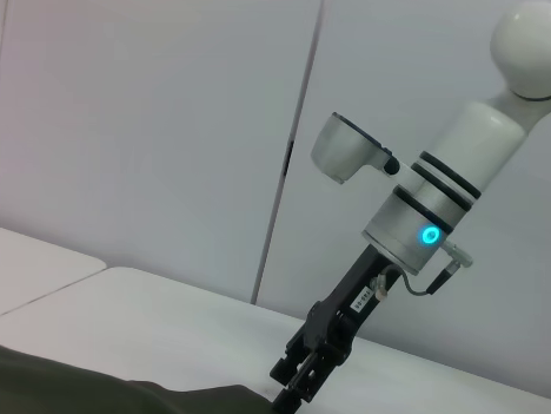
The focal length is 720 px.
[INFO] farther from camera (the point at (342, 314) vs the point at (266, 149)): The point at (266, 149)
[INFO] the point at (58, 320) z distance from camera: 693 mm
[INFO] measured depth of the point at (227, 357): 691 mm
